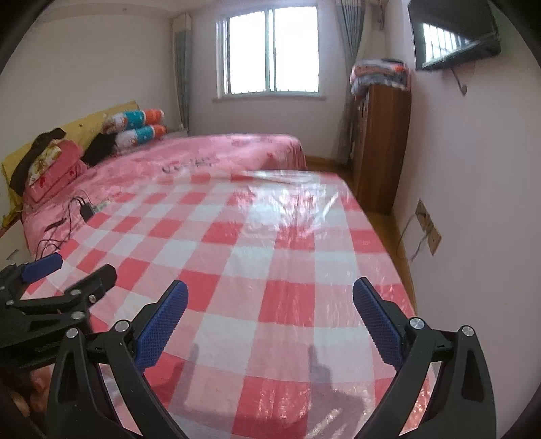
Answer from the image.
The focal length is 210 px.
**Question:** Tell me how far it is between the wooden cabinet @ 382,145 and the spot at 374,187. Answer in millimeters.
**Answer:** about 321 mm

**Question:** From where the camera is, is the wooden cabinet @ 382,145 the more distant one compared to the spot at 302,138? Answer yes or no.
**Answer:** no

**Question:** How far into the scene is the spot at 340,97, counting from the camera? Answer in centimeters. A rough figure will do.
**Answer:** about 200 cm

